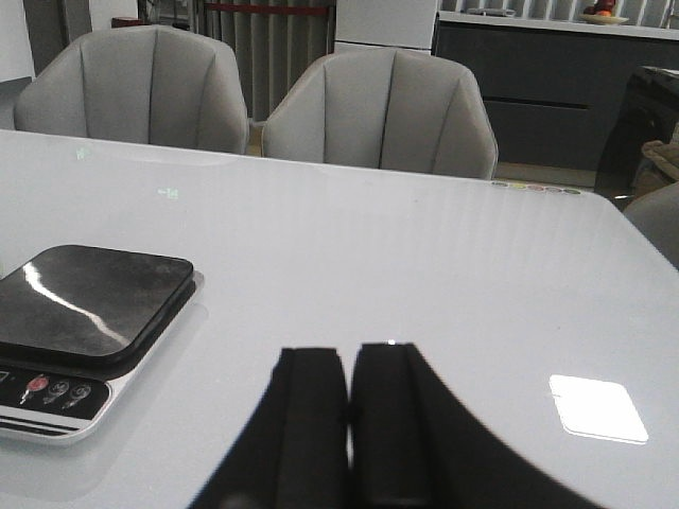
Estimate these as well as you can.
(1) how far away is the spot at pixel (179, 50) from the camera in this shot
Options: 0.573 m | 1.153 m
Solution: 1.153 m
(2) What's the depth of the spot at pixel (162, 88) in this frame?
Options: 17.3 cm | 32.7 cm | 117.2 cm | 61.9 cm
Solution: 117.2 cm
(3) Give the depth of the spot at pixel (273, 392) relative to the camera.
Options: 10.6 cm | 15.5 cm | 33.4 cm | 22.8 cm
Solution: 10.6 cm
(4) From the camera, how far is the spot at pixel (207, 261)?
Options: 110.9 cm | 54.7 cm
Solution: 54.7 cm
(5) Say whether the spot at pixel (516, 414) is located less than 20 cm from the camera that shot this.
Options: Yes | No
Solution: No
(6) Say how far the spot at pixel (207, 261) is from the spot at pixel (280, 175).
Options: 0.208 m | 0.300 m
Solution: 0.300 m
